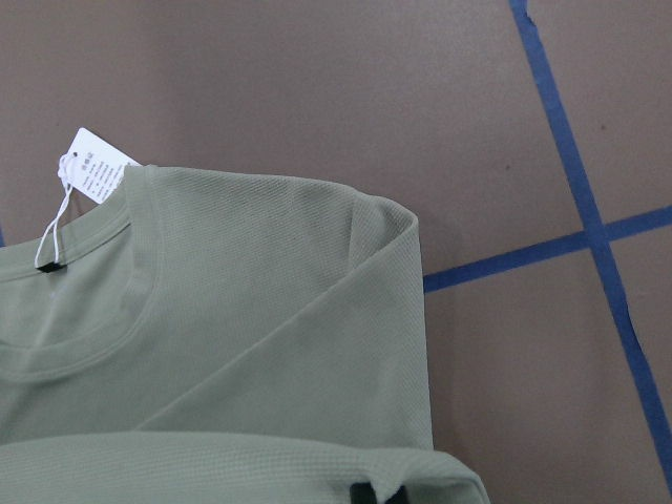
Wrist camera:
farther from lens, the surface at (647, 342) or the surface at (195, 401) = surface at (195, 401)
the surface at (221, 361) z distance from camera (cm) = 31.2
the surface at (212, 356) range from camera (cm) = 31.3
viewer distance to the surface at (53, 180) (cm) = 35.2
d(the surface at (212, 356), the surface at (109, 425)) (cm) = 9.1
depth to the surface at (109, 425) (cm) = 32.8
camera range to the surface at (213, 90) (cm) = 32.7
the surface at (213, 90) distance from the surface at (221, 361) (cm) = 18.0
